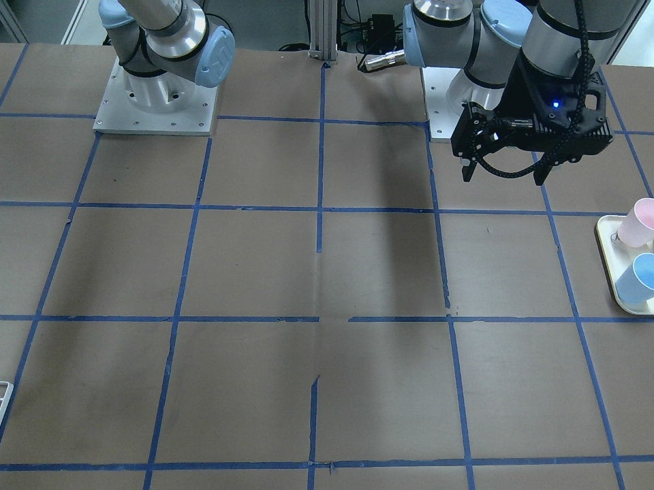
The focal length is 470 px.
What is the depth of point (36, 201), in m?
0.941
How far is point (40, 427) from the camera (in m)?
0.738
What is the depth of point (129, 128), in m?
1.039
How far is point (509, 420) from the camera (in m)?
0.777
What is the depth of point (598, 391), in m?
0.807
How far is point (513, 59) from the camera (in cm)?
96.7
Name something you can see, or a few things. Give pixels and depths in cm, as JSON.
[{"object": "pink plastic cup", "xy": [648, 217], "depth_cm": 94.3}]
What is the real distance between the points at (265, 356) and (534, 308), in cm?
49.6
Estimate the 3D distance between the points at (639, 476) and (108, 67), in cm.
136.5
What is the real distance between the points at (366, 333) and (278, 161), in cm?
43.1
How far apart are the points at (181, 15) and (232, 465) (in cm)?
73.4
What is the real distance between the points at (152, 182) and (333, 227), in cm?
39.1
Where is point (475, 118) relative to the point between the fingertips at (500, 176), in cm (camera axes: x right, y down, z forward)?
-5.5, -4.8, -9.2
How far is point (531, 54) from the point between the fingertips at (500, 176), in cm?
18.1
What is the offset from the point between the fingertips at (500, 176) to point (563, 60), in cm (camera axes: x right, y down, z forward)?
0.3, -7.7, -17.5
